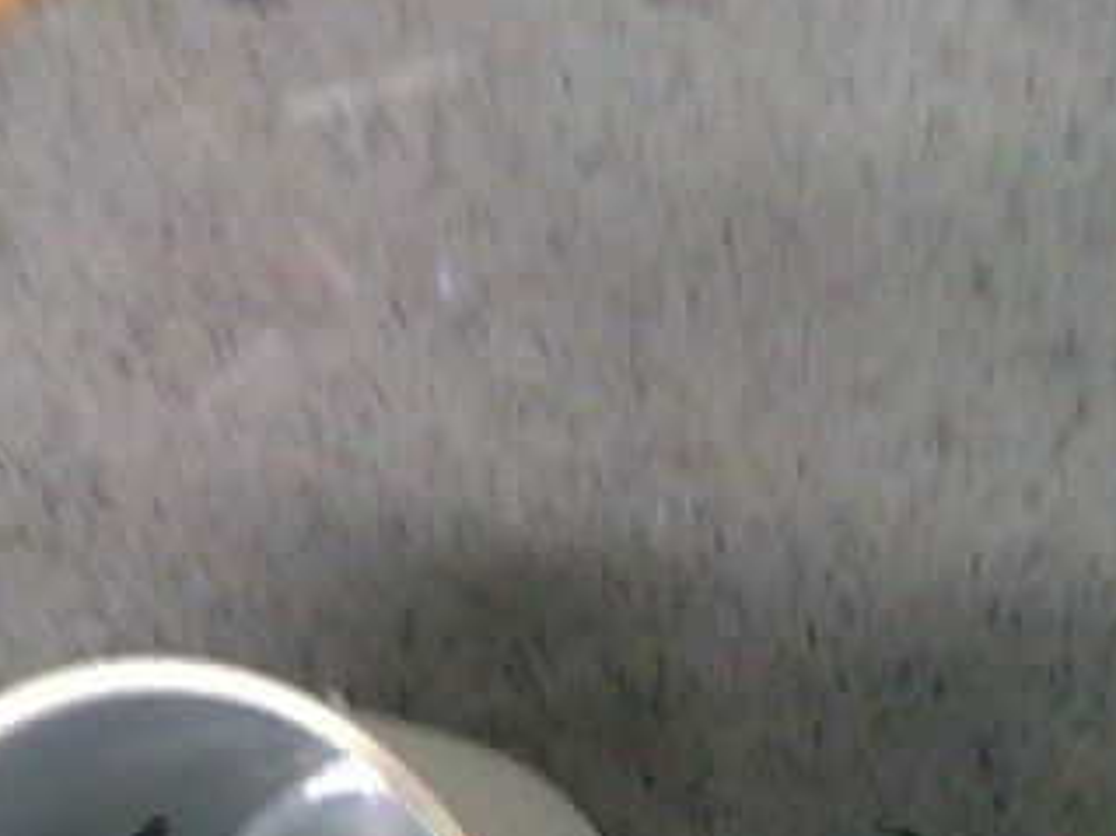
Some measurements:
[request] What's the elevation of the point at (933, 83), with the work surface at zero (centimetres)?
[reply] 0.0
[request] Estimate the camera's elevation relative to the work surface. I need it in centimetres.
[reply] 21.7
